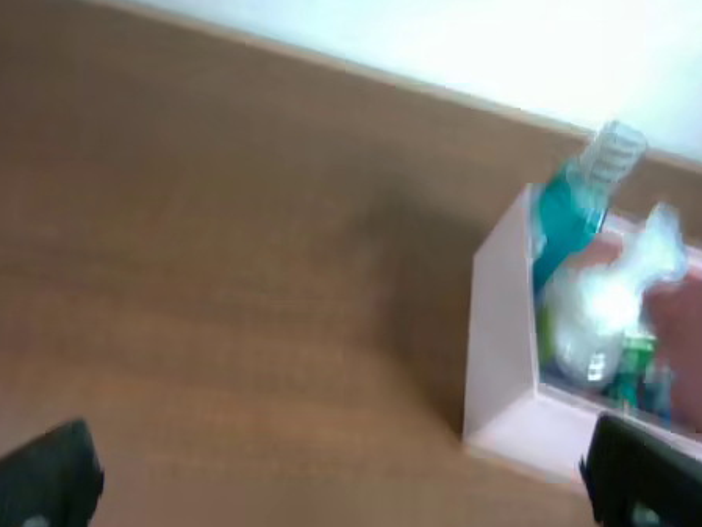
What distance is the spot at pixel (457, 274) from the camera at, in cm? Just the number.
45.7
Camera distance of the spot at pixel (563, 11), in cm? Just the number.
60.6
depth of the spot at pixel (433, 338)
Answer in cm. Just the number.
40.3
